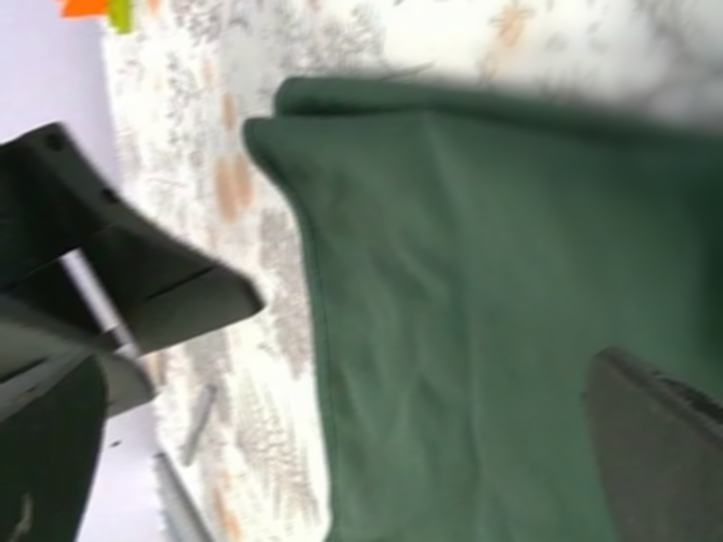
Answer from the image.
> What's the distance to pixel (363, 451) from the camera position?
35.5 cm
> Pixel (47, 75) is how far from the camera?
82.6 cm
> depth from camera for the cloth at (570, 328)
21.7 cm
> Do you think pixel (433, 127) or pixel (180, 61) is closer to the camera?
pixel (433, 127)
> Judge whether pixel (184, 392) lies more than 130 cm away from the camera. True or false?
false
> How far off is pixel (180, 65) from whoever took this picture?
54.5 cm
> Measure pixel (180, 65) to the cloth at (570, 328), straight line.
39.9 cm
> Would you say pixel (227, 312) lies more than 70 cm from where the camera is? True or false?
false
